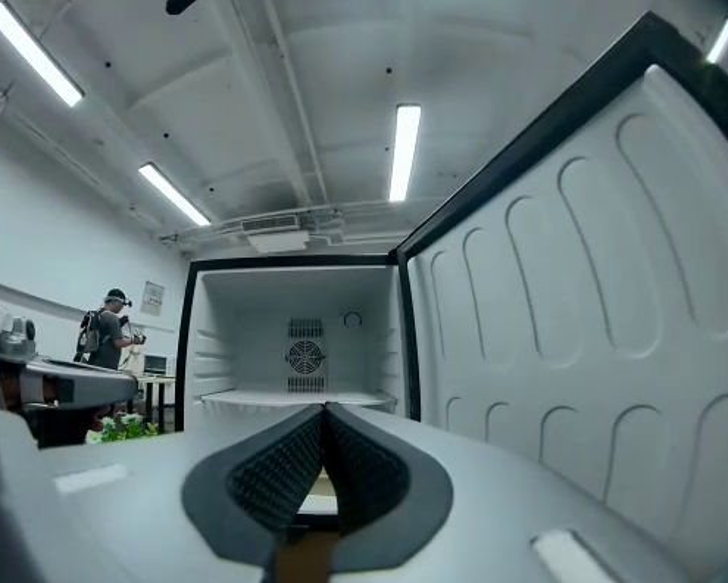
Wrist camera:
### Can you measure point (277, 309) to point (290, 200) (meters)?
Roughly 3.23 metres in a straight line.

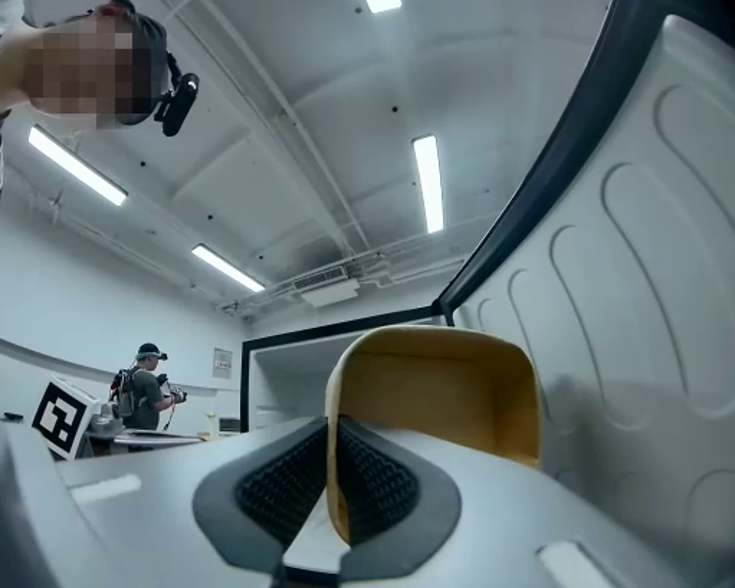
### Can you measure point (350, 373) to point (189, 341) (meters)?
Roughly 4.22 metres in a straight line.

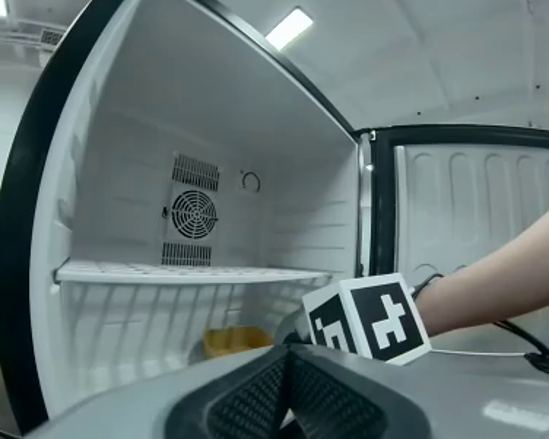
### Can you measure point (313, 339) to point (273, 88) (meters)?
Roughly 0.28 metres in a straight line.

